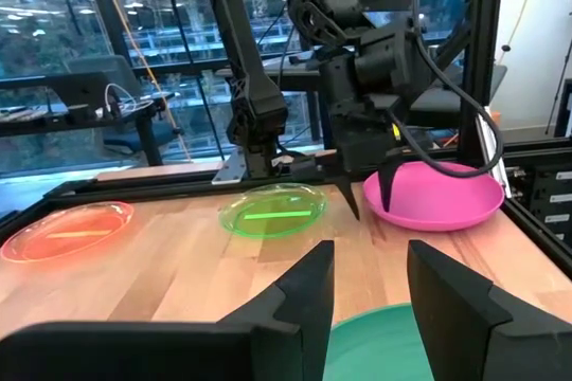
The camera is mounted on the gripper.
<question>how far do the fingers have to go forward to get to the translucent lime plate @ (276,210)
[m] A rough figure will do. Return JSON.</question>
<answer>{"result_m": 0.38}</answer>
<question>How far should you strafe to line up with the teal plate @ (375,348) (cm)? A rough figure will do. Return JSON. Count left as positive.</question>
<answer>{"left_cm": -2}</answer>
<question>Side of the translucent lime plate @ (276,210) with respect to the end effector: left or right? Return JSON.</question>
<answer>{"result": "left"}</answer>
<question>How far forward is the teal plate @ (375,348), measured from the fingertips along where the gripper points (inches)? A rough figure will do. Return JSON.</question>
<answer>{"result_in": 4}</answer>
